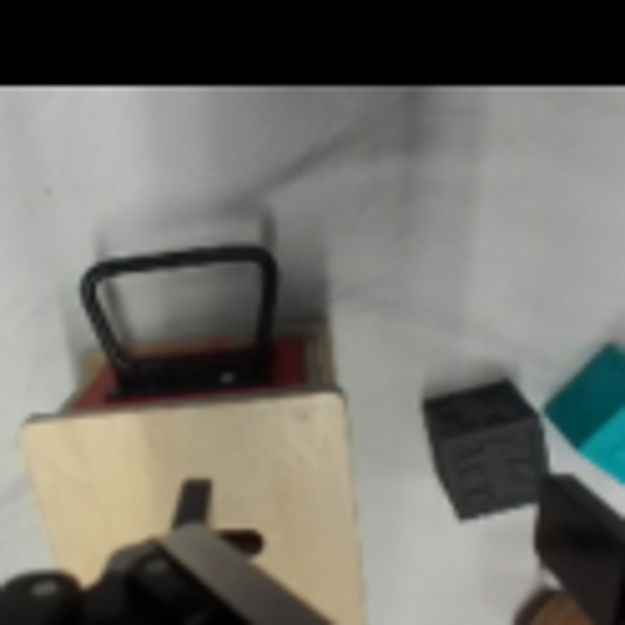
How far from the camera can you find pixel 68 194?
1.144ft

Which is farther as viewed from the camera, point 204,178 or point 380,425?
point 380,425

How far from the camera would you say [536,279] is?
378 mm

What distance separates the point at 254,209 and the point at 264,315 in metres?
0.070

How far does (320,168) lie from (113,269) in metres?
0.126

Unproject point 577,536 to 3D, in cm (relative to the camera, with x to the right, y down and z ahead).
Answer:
(5.5, 4.7, 12.7)

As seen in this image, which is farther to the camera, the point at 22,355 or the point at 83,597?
the point at 22,355

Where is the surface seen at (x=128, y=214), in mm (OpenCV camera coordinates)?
(-106, -56, 354)

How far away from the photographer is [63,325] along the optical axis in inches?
14.46

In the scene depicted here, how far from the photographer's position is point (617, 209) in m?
0.371

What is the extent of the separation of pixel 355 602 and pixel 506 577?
0.609ft

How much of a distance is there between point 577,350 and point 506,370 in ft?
0.140

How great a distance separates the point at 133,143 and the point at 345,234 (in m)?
0.127

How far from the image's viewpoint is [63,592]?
91 millimetres

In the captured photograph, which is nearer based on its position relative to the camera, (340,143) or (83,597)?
(83,597)

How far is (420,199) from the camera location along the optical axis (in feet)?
1.188

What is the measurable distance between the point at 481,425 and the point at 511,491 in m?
0.045

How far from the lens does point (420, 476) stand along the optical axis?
0.409 metres

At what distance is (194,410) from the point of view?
26.9 cm

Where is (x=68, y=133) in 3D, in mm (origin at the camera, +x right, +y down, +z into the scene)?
(-134, -97, 341)

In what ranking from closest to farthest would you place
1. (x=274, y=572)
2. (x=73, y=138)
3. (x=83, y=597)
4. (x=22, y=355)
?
(x=83, y=597) → (x=274, y=572) → (x=73, y=138) → (x=22, y=355)

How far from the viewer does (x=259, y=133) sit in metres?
0.348

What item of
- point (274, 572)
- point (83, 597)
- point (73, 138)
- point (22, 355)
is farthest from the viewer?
point (22, 355)
